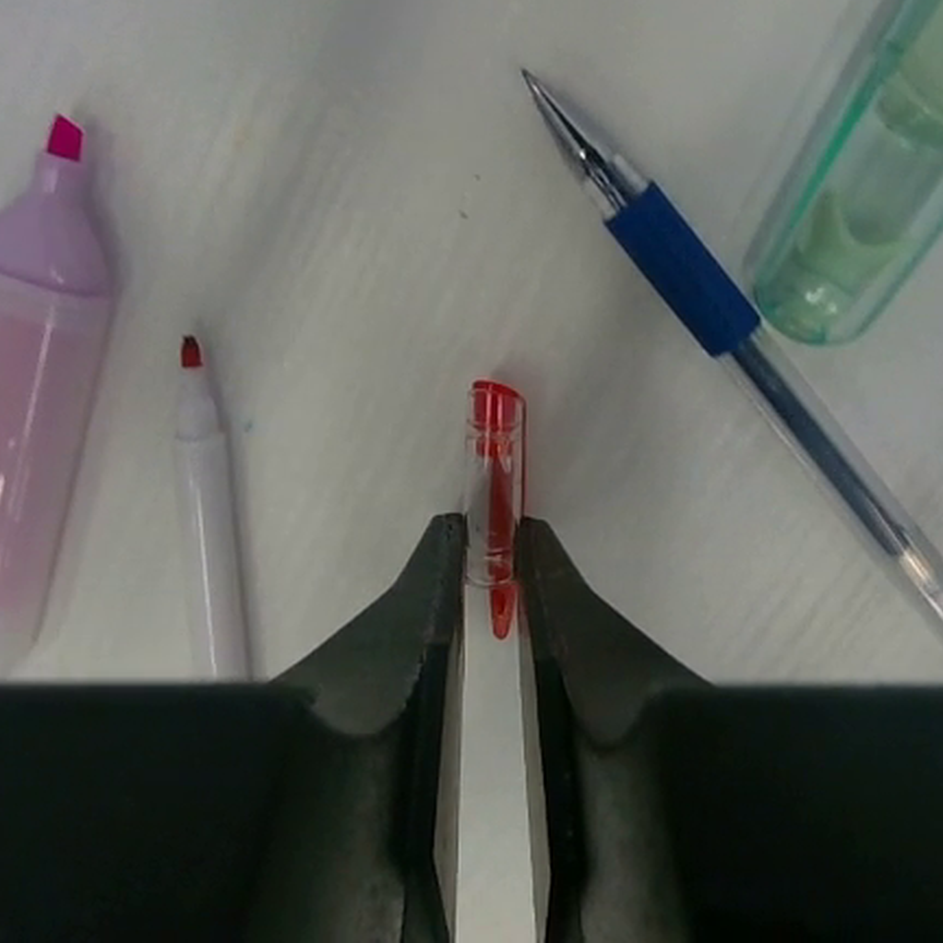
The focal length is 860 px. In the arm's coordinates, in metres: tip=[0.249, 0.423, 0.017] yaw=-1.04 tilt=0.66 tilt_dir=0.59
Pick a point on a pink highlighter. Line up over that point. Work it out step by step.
Pink highlighter: pixel (29, 315)
Spot straight below the gripper: (492, 536)
Gap right in the picture ~ -0.074 m
Gap up in the picture ~ 0.040 m
Picture right, in the arm's axes = (cos(yaw), sin(yaw)) = (cos(-1.04), sin(-1.04)) = (0.506, -0.862)
Picture up, in the arm's axes = (-sin(yaw), cos(yaw)) = (0.862, 0.506)
Move = gap right * picture right + gap up * picture up = -0.074 * (0.506, -0.862) + 0.040 * (0.862, 0.506) = (-0.003, 0.084) m
Target = tip + move = (0.249, 0.423) + (-0.003, 0.084) = (0.246, 0.507) m
Distance to move = sqrt((-0.003)**2 + 0.084**2) = 0.084 m
Lined up to begin with (within 0.02 m)? 0.084 >= 0.02, so no
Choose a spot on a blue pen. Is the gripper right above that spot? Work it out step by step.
Blue pen: pixel (647, 223)
Spot straight below the gripper: (492, 536)
Gap right in the picture ~ 0.025 m
Gap up in the picture ~ 0.053 m
Picture right, in the arm's axes = (cos(yaw), sin(yaw)) = (cos(-1.04), sin(-1.04)) = (0.506, -0.862)
Picture up, in the arm's axes = (-sin(yaw), cos(yaw)) = (0.862, 0.506)
Move = gap right * picture right + gap up * picture up = 0.025 * (0.506, -0.862) + 0.053 * (0.862, 0.506) = (0.058, 0.005) m
Target = tip + move = (0.249, 0.423) + (0.058, 0.005) = (0.307, 0.428) m
Distance to move = sqrt(0.058**2 + 0.005**2) = 0.058 m
Lined up (within 0.02 m)? 0.058 >= 0.02, so no
